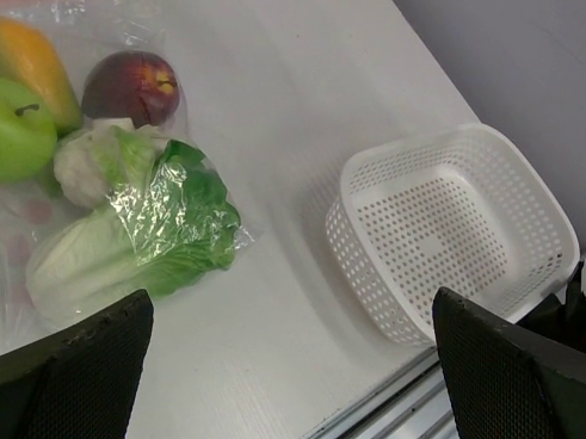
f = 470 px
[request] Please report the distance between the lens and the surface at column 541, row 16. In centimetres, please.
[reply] I'd say 77.5 centimetres.
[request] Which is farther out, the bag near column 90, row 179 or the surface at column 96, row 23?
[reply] The surface at column 96, row 23 is further.
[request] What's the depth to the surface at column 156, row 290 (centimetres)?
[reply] Approximately 37.1 centimetres.
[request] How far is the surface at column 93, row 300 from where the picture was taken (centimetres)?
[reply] It's roughly 35.0 centimetres from the lens.
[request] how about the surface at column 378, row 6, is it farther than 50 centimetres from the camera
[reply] yes
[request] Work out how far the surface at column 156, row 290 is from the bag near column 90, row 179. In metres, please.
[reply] That's roughly 0.100 metres.
